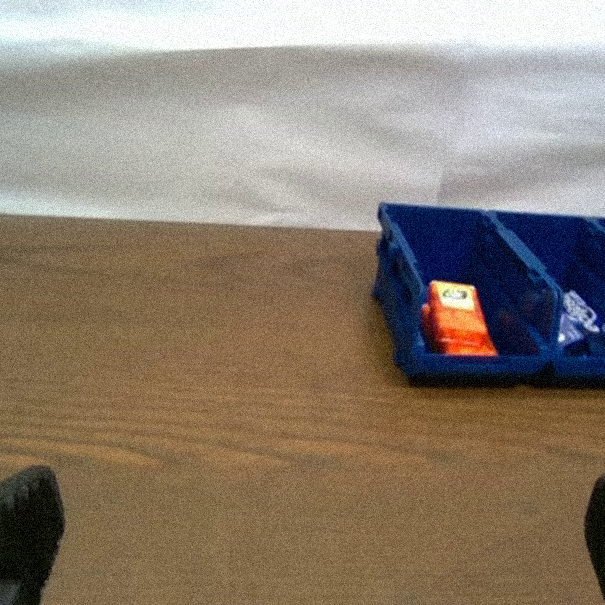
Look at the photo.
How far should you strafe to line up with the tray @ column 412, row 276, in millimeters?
Roughly 53 mm right for the tray @ column 412, row 276.
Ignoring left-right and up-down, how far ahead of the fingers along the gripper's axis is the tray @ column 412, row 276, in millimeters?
Approximately 292 mm.
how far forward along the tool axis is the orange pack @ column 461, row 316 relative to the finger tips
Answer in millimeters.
Roughly 289 mm ahead of the tips.
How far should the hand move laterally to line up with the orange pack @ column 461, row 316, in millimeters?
Best guess: 90 mm right.
